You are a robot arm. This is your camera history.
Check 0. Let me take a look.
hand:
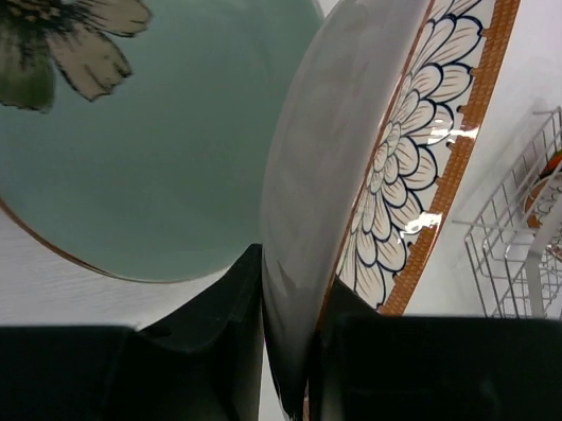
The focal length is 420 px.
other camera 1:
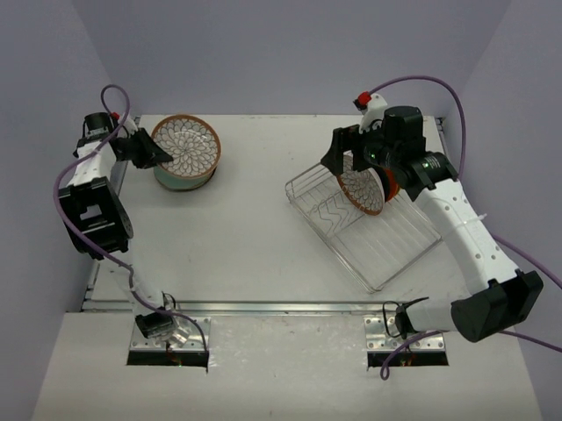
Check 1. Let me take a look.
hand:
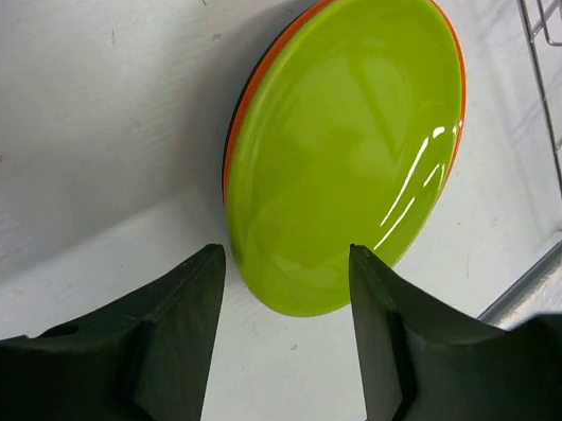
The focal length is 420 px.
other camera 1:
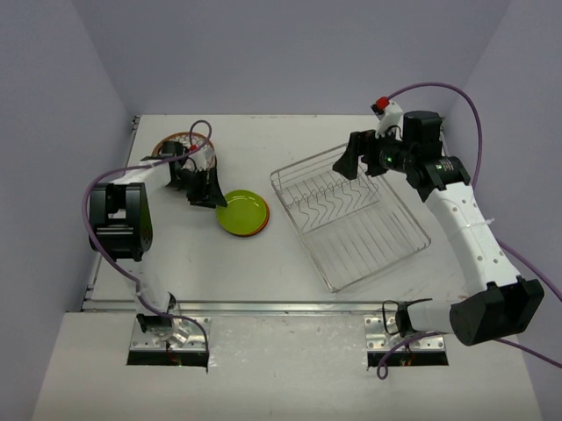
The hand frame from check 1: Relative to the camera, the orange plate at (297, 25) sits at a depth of 5.8 inches.
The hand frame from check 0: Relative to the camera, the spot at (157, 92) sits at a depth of 8.8 inches.
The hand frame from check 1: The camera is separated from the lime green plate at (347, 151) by 7.9 inches.
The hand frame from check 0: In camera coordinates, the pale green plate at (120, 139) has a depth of 8.5 inches.
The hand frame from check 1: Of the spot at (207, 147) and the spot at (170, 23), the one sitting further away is the spot at (207, 147).
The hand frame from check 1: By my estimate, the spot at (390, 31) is 7.0 inches from the camera.
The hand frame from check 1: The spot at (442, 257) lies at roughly 12.6 inches from the camera.
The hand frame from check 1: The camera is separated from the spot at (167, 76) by 6.1 inches.
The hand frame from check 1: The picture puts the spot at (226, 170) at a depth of 6.2 inches.
